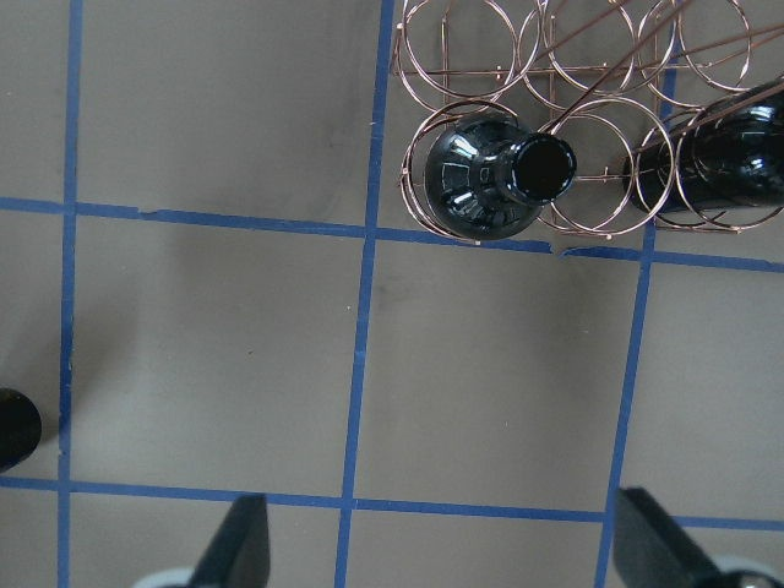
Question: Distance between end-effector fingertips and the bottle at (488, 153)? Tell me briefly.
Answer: About 181 mm.

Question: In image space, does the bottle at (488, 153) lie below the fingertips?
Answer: No.

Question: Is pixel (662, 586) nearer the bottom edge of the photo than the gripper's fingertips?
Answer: Yes.

